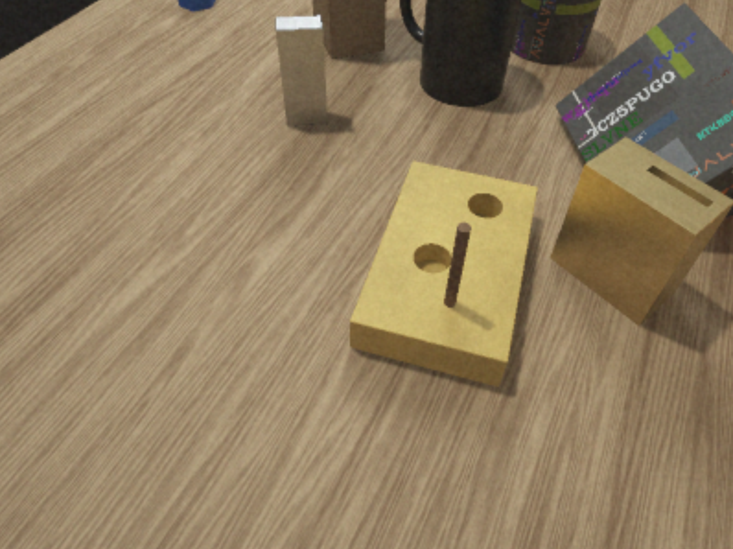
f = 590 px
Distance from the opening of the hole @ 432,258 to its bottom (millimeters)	15
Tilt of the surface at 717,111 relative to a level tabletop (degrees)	48
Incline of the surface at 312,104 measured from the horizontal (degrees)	90
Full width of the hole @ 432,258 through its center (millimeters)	22
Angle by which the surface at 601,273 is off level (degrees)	90
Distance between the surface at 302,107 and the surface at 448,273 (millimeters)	192
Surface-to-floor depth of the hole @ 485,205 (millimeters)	19
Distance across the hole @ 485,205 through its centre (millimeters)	22
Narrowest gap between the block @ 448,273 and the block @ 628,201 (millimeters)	17
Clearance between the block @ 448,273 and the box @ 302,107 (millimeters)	94
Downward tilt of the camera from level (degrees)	52
